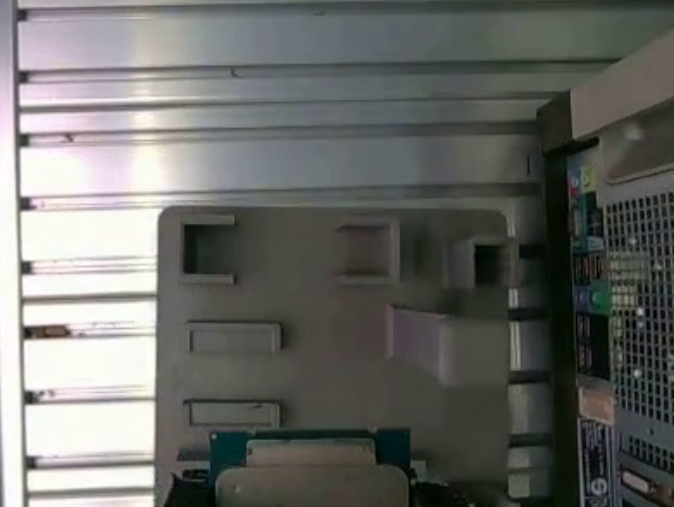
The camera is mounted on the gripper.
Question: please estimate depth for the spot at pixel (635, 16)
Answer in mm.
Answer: 462 mm from the camera.

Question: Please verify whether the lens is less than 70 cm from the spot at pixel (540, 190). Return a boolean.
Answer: True

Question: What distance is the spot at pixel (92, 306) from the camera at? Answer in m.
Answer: Roughly 0.410 m from the viewpoint.

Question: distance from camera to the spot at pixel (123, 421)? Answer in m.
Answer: 0.409 m or so.

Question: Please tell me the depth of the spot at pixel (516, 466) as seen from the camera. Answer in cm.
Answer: The depth is 44.2 cm.

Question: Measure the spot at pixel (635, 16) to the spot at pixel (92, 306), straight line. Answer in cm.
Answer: ~39.6 cm

